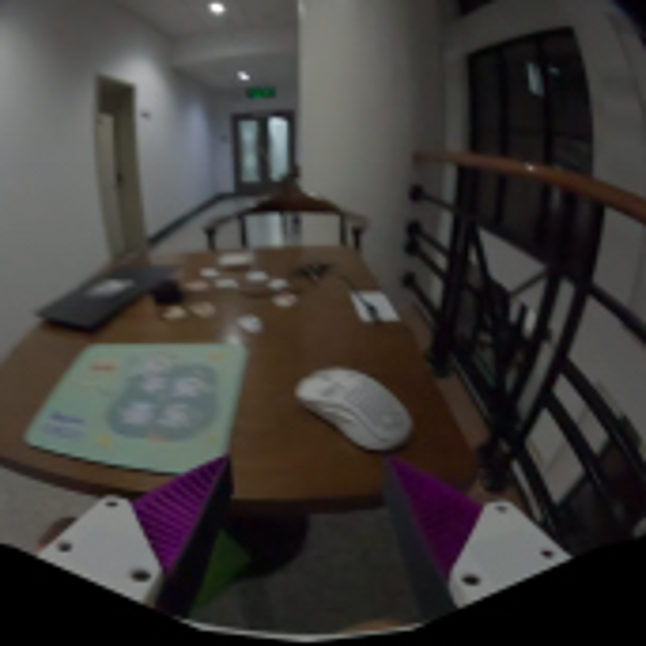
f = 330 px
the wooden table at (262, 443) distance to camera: 240 mm
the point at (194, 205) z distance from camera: 5556 mm
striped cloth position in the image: no striped cloth in this image
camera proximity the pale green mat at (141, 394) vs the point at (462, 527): the point at (462, 527)
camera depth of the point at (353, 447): 240 mm
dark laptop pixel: (92, 300)
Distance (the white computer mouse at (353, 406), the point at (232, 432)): 100 mm
